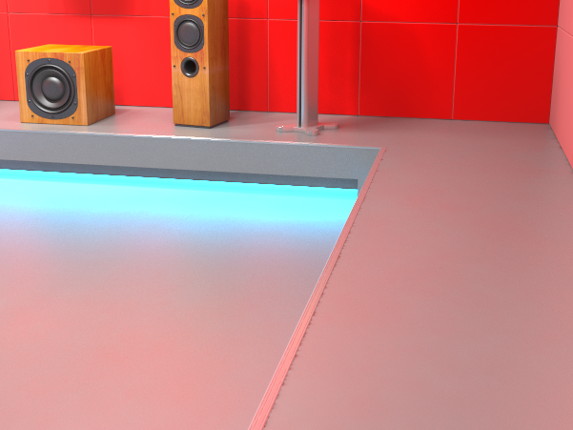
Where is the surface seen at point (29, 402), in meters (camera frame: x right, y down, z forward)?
(-0.63, 0.46, 2.10)

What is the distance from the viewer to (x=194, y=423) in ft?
6.57

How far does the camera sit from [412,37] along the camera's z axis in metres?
4.37

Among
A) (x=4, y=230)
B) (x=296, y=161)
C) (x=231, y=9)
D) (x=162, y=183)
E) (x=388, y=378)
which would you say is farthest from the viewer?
(x=231, y=9)

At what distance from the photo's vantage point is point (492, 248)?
2449 millimetres

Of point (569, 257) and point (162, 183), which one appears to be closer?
point (569, 257)

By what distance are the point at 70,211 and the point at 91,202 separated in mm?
147

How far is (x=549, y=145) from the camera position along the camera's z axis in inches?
151

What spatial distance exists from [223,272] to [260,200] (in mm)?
923

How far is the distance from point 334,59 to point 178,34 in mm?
873

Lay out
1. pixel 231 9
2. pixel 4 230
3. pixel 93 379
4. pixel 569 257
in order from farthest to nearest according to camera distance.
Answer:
pixel 231 9 → pixel 4 230 → pixel 569 257 → pixel 93 379

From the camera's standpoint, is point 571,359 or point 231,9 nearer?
point 571,359

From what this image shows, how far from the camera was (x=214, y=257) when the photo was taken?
10.2 feet

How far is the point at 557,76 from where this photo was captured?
410cm

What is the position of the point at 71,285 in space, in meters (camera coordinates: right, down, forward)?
(-0.71, 0.23, 2.84)

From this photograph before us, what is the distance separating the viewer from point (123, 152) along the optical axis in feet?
13.2

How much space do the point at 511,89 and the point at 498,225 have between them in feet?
6.16

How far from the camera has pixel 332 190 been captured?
13.2ft

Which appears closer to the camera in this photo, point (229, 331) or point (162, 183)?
point (229, 331)

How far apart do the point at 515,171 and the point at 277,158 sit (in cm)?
109

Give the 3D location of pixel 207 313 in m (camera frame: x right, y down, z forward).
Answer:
(-0.24, 0.30, 2.62)

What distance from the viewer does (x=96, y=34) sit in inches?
186

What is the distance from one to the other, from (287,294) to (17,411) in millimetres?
985
